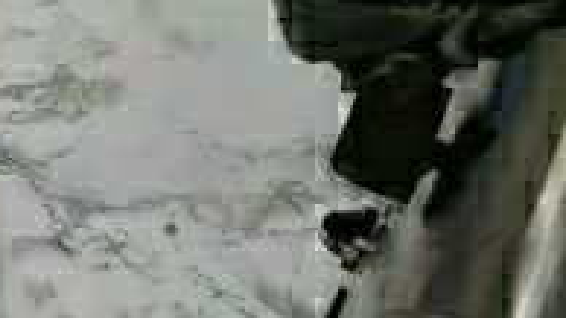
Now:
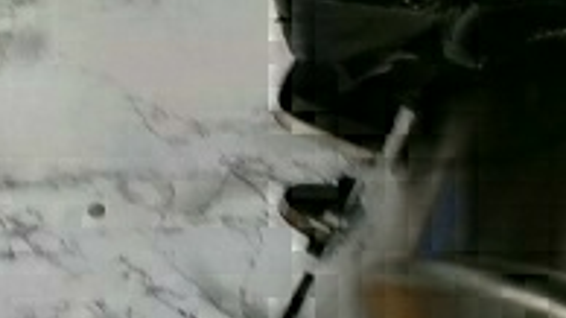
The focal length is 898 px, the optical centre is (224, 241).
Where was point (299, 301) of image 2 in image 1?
[336, 313]
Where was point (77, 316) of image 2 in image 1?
[160, 315]
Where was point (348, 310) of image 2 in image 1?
out of view
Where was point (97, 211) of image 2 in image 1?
[172, 229]
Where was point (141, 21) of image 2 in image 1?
[201, 68]
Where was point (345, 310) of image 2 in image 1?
out of view
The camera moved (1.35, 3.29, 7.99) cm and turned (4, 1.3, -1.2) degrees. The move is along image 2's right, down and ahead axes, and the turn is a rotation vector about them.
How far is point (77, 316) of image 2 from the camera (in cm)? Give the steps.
In image 1: (160, 315)
Lens distortion: small
With the camera's turn undone = (160, 315) rotated by (-4, -1.3, 1.2) degrees = (137, 377)
Shift in y = 377 - 316 = 61 px
Pixels from centre = 377 - 241 = 136 px
Depth = (focal length * move down - pixels from centre * move ahead) / shift = (898 * 3.29 - 136 * 7.99) / 61 = (2954.42 - 1086.64) / 61 = 1867.78 / 61 = 30.6 cm
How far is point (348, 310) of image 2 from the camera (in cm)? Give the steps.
In image 1: out of view, so can't triangulate
Depth ≈ 16.9 cm
